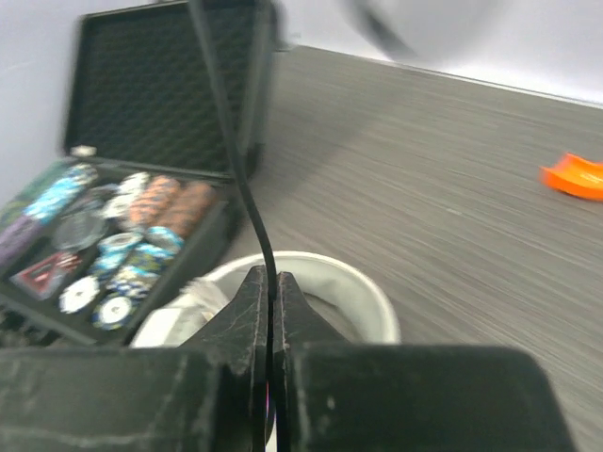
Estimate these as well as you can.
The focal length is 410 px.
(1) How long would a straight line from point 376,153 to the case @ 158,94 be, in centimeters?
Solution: 29.4
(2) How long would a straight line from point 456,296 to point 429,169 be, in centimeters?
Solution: 16.5
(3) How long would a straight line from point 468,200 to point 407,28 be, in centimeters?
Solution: 32.8
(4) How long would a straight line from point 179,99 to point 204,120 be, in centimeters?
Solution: 5.4
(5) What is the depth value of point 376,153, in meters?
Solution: 0.500
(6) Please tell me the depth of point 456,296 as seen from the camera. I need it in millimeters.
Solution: 350
